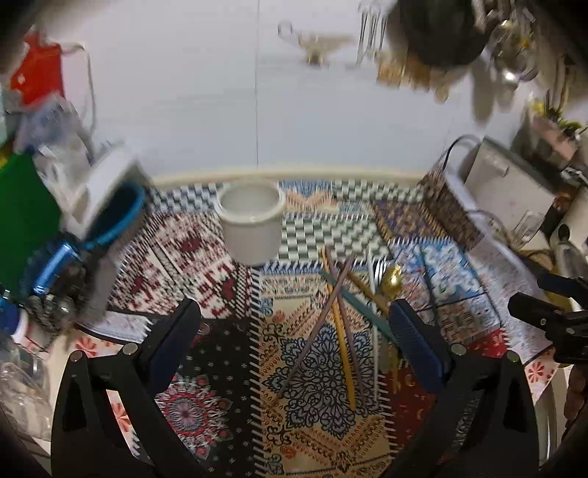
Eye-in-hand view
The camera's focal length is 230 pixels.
Question: Who's farther from the camera here, the point at 348,197 or the point at 166,98? Reply in plain English.
Answer: Looks like the point at 348,197.

Question: How far from the camera would you say the point at 354,138 is, in centimeters? Reply in plain English.
Answer: The camera is 41.2 centimeters from the point at 354,138.

Question: Please tell me the depth of the point at 397,64 as seen from the camera. (in centimeters) Reply in plain English.
Answer: 29.9 centimeters or so.

Question: please estimate depth for the point at 393,323
(in centimeters) Reply in plain English.
Answer: I'd estimate 9.7 centimeters.

Question: Would you say the point at 246,202 lies more than 68 centimeters from where the camera is?
Answer: no

